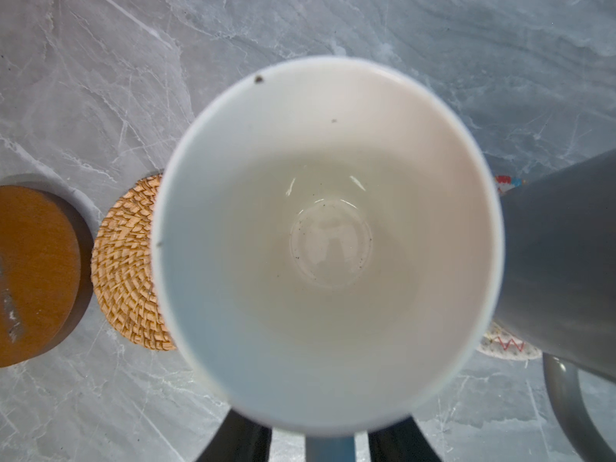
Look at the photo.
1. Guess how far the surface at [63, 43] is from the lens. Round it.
0.20 m
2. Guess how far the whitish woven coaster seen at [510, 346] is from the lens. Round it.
0.15 m
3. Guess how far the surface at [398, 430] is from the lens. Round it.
0.06 m
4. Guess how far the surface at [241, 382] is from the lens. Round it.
0.06 m
